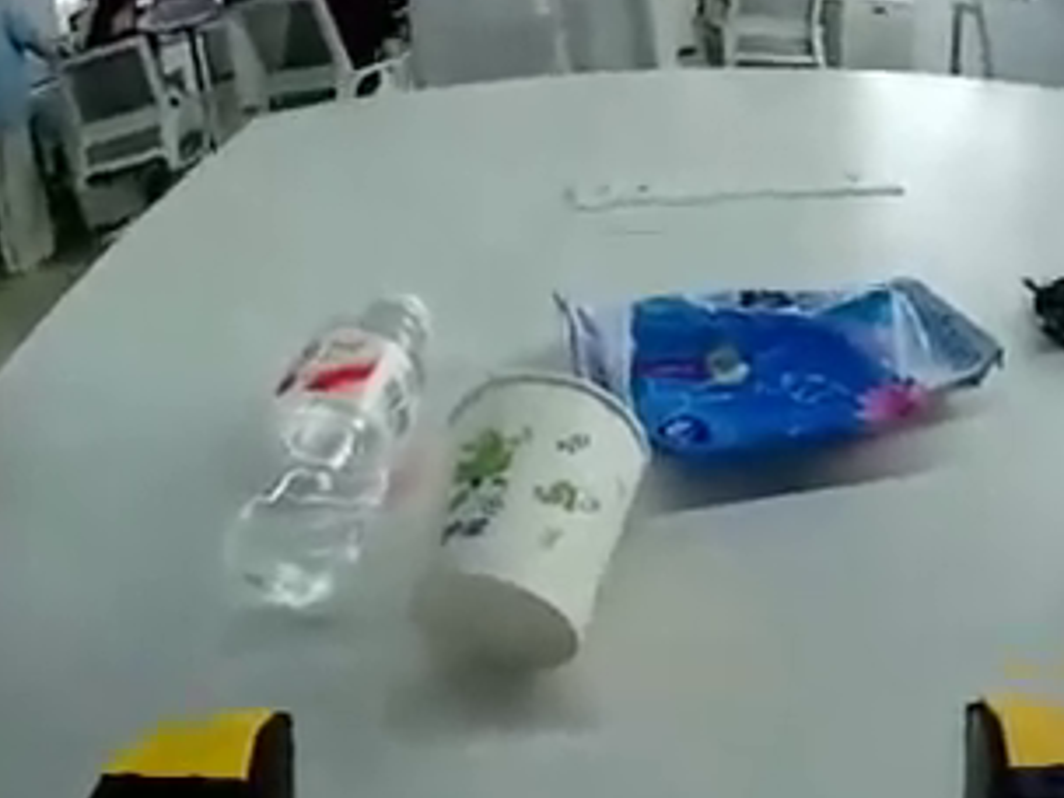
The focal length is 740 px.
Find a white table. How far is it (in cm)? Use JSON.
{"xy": [712, 719], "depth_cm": 21.3}
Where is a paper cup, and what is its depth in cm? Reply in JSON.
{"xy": [526, 509], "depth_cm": 21.2}
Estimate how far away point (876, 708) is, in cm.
21.1
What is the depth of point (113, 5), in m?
2.166
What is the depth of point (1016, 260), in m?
0.491
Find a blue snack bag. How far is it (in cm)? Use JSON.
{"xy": [792, 362], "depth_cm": 32.1}
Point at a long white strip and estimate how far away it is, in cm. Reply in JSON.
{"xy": [726, 194], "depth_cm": 58.8}
